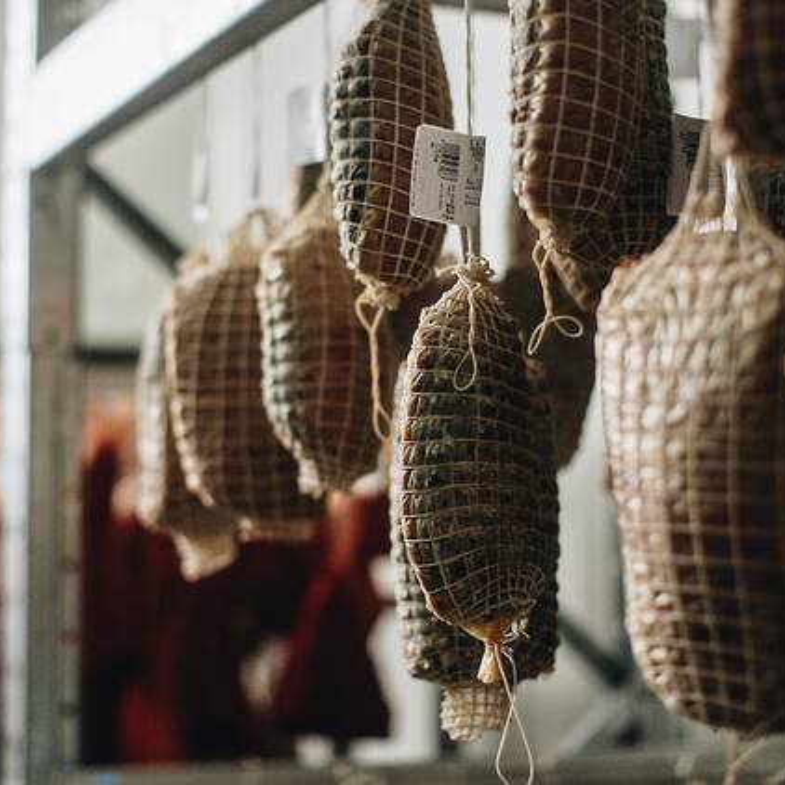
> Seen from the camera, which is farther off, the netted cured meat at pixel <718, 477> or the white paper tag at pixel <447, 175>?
The white paper tag.
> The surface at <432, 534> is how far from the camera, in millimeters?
Estimated at 1387 millimeters.
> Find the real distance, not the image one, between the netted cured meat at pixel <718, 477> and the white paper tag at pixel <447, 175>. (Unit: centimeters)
About 35.6 centimeters apart.
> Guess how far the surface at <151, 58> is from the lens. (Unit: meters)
Estimated at 1.932 meters.
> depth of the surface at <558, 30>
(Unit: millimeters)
Approximately 1371 millimeters.
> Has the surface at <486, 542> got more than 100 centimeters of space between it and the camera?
Yes.
